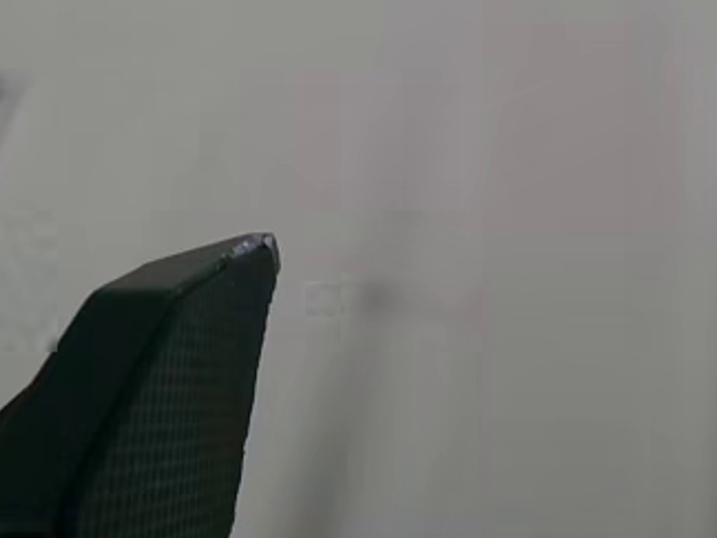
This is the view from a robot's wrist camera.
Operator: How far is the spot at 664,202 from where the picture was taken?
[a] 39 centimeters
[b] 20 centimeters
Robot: [b] 20 centimeters
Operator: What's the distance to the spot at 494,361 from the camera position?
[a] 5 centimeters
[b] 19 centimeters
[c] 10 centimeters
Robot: [b] 19 centimeters
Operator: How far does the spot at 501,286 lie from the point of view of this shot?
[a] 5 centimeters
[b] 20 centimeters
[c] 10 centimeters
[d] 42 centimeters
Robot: [b] 20 centimeters
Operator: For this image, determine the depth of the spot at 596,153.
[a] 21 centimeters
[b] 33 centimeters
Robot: [a] 21 centimeters
